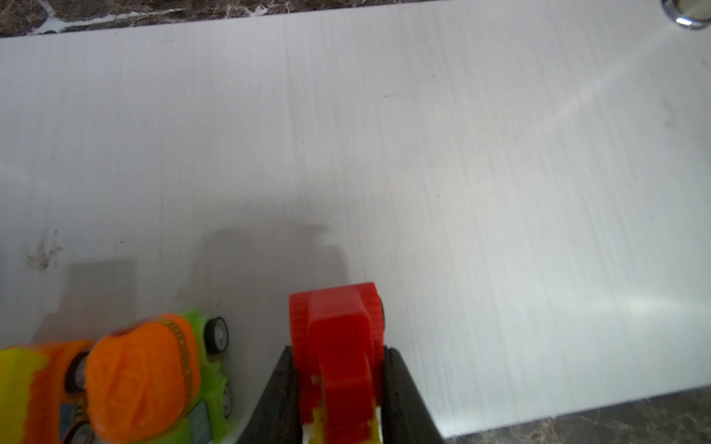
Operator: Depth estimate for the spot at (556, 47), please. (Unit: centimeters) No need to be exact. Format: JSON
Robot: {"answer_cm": 15}
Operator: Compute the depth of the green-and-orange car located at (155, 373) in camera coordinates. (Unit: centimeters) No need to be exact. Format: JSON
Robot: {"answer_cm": 7}
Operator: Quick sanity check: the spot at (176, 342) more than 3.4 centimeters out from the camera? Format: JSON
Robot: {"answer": true}
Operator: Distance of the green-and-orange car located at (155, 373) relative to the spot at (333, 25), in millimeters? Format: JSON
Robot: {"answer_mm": 161}
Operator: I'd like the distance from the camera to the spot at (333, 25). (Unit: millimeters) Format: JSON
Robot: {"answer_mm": 141}
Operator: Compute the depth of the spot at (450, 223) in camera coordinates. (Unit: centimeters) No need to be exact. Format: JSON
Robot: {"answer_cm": 13}
